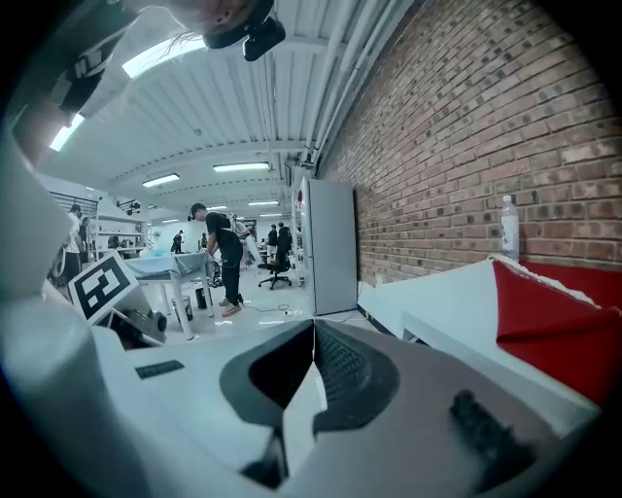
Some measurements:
In camera coordinates, point column 209, row 236 has a depth of 5.0 ft.
The distance from the camera to point column 250, row 313 comes out to 5.4 ft.
Between point column 437, row 197 and point column 186, row 317, the one more in the foreground is point column 437, row 197.
Out of point column 180, row 213 and point column 343, row 225, closest to the camera is point column 343, row 225.
